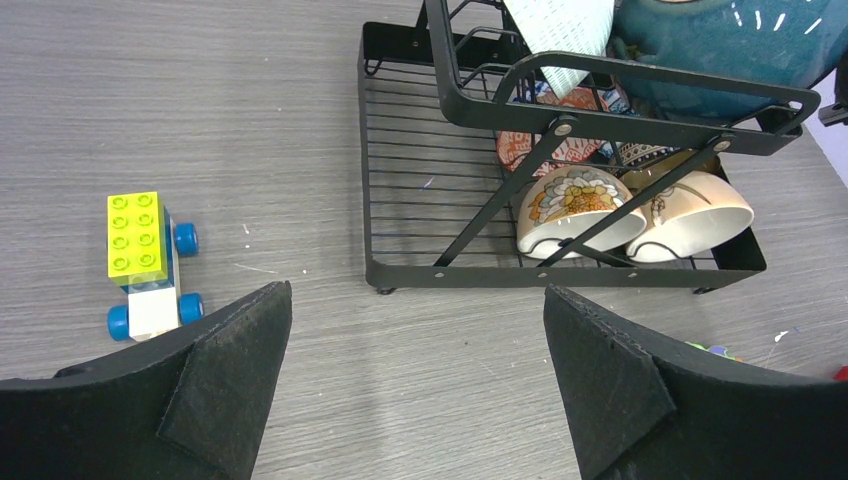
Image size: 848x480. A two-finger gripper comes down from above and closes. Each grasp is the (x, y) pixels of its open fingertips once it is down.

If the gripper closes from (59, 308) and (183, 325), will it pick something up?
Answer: No

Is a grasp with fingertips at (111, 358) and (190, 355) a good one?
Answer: No

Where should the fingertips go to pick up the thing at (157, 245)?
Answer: [[106, 272], [187, 262]]

